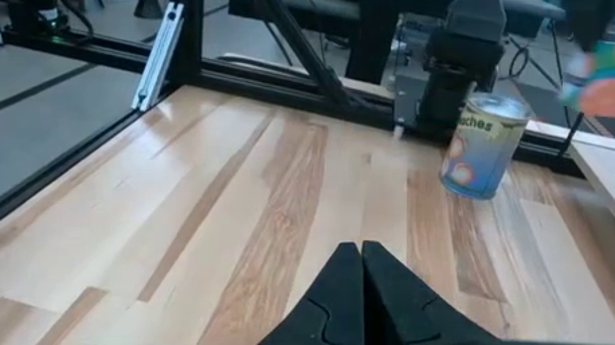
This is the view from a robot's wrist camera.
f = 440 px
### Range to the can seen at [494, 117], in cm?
44.1 cm.

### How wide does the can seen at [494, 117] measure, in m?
Something like 0.064 m.

